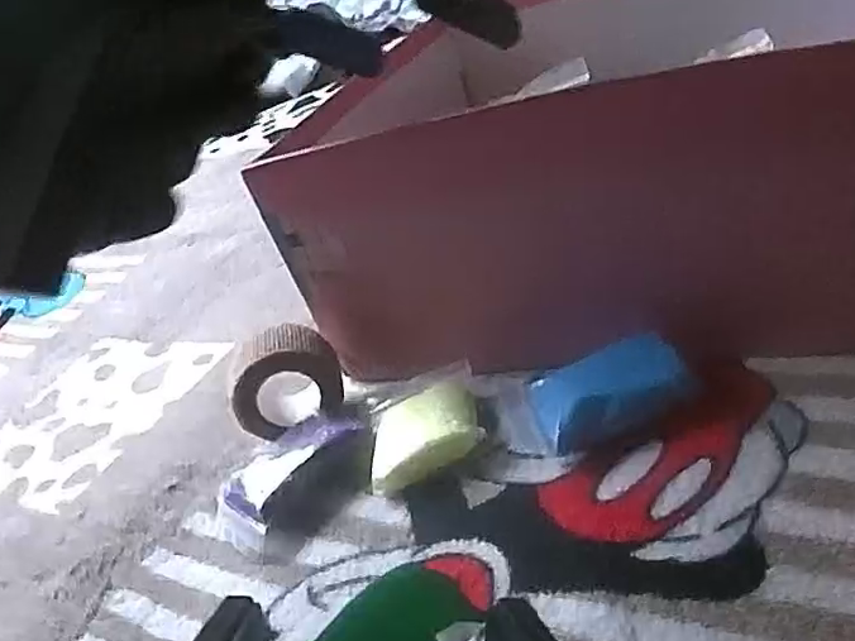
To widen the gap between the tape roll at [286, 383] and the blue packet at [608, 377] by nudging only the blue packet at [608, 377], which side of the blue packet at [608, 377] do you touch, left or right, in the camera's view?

Left

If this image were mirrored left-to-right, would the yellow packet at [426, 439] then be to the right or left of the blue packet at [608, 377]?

Right

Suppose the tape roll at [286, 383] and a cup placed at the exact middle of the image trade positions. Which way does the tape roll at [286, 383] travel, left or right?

Right

